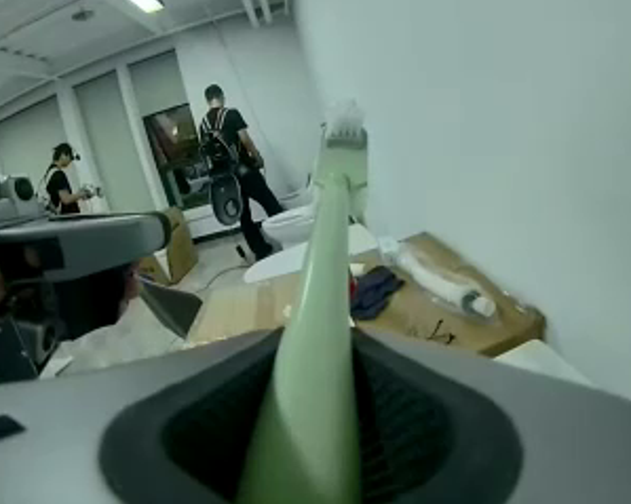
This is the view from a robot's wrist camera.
what is distance of the spot at x=275, y=218 to the camera
Report lengths in metres. Reply in plain English. -> The image puts the spot at x=275, y=218 at a depth of 2.64 m.
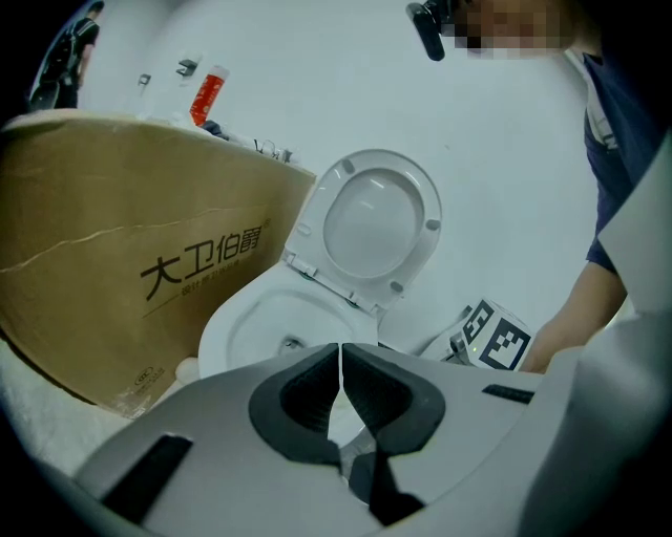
what is distance of the spot at x=417, y=297 to the camera
Report lengths in metres. Reply in plain English. -> The image puts the spot at x=417, y=297 at a depth of 0.72 m.
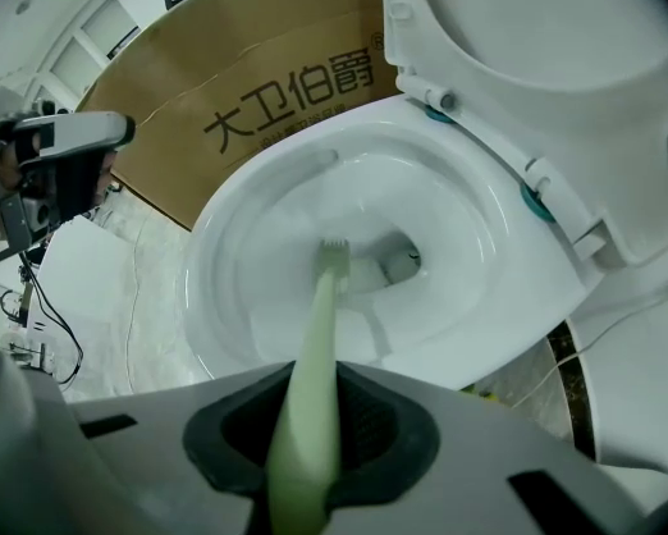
what is distance of the spot at x=488, y=161 to the camera
Report lengths in metres. Reply in plain English. -> The image puts the spot at x=488, y=161 at a depth of 0.17 m.
